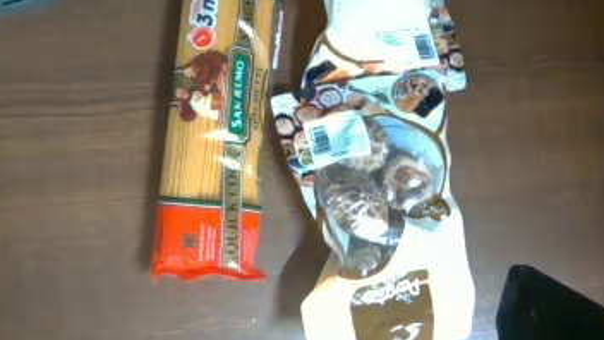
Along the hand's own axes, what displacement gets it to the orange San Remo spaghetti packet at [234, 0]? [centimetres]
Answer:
The hand-frame displacement from the fingertips to the orange San Remo spaghetti packet at [234, 0] is 0.3 cm right, 5.5 cm down and 38.1 cm forward.
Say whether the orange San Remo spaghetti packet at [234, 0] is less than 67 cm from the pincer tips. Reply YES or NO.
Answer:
YES
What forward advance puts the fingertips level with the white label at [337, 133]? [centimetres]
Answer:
About 33.7 cm.
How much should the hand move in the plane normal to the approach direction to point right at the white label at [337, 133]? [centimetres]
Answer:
To line the gripper up with the white label at [337, 133] in its own frame, it should move 9.0 cm right and 15.6 cm down.
